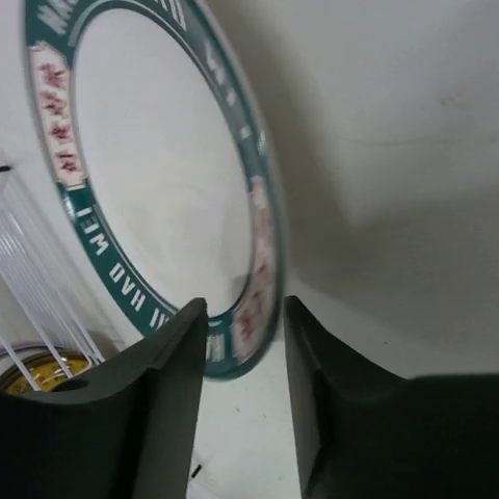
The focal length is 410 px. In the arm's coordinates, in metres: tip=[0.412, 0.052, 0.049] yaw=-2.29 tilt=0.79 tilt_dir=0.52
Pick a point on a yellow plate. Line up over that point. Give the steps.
Yellow plate: at (40, 370)
Where the gripper would land: (255, 298)
Error right in the picture: about -0.263 m
Error up in the picture: about -0.234 m
Picture right, in the arm's axes = (cos(yaw), sin(yaw)) = (cos(-2.29), sin(-2.29)) = (-0.659, -0.752)
Picture up, in the arm's axes = (-sin(yaw), cos(yaw)) = (0.752, -0.659)
Move = error right * picture right + error up * picture up = -0.263 * (-0.659, -0.752) + (-0.234) * (0.752, -0.659) = (-0.003, 0.352) m
New position = tip + move = (0.412, 0.052) + (-0.003, 0.352) = (0.409, 0.404) m
Length of the move = sqrt((-0.003)^2 + 0.352^2) = 0.352 m
Lined up before moving (within 0.02 m)? 0.352 >= 0.02, so no
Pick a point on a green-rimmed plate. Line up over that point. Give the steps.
Green-rimmed plate: at (164, 177)
Where the gripper would land: (255, 298)
Error right in the picture: about -0.066 m
Error up in the picture: about 0.023 m
Picture right, in the arm's axes = (cos(yaw), sin(yaw)) = (cos(-2.29), sin(-2.29)) = (-0.659, -0.752)
Picture up, in the arm's axes = (-sin(yaw), cos(yaw)) = (0.752, -0.659)
Move = error right * picture right + error up * picture up = -0.066 * (-0.659, -0.752) + 0.023 * (0.752, -0.659) = (0.061, 0.034) m
New position = tip + move = (0.412, 0.052) + (0.061, 0.034) = (0.473, 0.086) m
Length of the move = sqrt(0.061^2 + 0.034^2) = 0.070 m
Lined up before moving (within 0.02 m)? 0.070 >= 0.02, so no
